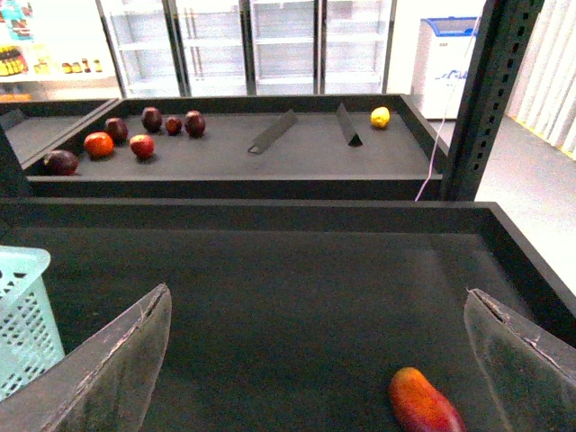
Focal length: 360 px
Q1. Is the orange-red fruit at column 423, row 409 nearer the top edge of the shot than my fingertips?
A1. no

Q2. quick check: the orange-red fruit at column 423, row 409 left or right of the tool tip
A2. right

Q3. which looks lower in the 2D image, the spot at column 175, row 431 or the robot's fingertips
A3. the spot at column 175, row 431

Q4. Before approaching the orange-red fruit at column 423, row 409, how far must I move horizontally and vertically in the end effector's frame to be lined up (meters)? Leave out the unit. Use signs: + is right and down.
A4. (0.154, 0.341)

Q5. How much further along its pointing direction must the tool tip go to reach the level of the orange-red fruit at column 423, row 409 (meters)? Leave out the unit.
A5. 0.180

